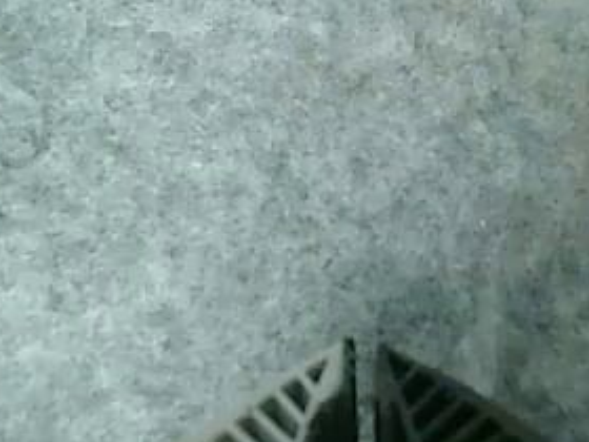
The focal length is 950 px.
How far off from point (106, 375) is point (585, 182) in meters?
0.079

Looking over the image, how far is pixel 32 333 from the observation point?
150mm

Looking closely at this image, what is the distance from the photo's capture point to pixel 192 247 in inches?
5.88

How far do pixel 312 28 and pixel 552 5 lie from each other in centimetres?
3.8

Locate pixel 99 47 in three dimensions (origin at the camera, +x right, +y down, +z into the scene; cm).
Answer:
(-3.0, -2.7, 15.4)

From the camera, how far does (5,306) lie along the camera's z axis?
0.495 feet

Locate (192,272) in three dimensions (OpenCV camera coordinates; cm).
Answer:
(-1.5, 0.8, 14.9)

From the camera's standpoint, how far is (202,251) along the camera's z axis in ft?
0.489

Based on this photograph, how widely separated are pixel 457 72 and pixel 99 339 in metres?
0.068

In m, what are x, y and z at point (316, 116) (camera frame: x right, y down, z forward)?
(0.003, -0.016, 0.148)

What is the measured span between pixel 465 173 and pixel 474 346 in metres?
0.027

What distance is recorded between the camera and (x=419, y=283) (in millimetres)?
145

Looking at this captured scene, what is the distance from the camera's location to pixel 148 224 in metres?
0.150

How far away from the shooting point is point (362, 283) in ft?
0.480

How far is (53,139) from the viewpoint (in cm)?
15.3

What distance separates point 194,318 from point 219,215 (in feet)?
0.053

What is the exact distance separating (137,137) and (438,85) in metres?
0.047

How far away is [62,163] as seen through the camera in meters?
0.153
